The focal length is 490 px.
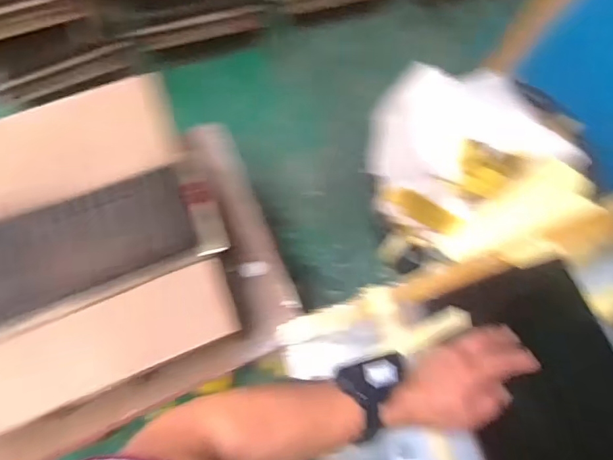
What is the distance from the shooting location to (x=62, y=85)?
1.60 metres

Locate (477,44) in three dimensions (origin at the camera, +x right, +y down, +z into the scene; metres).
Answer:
(0.634, -0.684, 1.699)

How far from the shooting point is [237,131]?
183.0 centimetres

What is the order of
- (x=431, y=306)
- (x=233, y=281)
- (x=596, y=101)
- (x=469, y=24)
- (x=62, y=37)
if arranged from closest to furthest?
(x=431, y=306), (x=233, y=281), (x=596, y=101), (x=62, y=37), (x=469, y=24)

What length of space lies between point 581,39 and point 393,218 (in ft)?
3.01

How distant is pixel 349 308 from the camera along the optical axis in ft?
2.06

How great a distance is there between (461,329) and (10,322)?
0.60 metres

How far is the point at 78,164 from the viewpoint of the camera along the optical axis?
3.273ft

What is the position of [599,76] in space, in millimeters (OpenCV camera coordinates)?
(841, -440, 1284)

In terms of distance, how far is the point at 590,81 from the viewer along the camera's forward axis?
4.335 feet

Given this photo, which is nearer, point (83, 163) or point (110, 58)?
point (83, 163)

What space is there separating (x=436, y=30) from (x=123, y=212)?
57.15 inches

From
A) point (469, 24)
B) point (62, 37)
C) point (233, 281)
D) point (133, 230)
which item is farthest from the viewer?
point (469, 24)

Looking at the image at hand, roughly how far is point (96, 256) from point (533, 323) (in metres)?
0.60

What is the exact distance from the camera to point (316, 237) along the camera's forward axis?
1.95 m

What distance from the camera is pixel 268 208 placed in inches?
78.42

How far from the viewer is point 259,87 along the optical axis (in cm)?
176.4

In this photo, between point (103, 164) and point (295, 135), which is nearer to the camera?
point (103, 164)

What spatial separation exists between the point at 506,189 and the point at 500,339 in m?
0.46

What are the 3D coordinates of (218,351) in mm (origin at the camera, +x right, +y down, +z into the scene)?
(-162, 229, 986)

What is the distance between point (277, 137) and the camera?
186.9 centimetres

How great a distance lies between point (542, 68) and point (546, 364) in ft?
3.97

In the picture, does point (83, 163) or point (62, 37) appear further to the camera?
point (62, 37)
